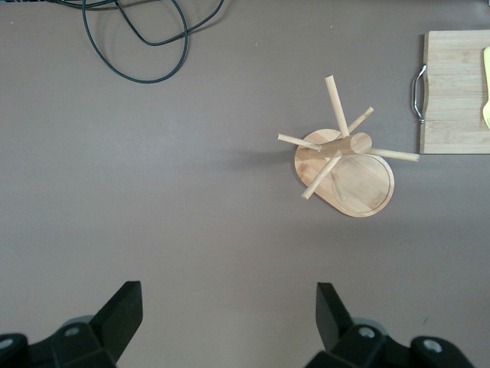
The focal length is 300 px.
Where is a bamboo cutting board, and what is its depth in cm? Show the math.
Position in the image: (455, 128)
Opposite edges: (455, 31), (455, 152)
Apparent size = 152 − 31 = 121 px
Physical size ≈ 23.7 cm
Distance from the camera = focal length × physical size ÷ apparent size = 300 × 23.7 ÷ 121 = 58.8 cm
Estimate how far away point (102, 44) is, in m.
0.621
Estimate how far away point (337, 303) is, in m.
0.128
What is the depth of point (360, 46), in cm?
60.0
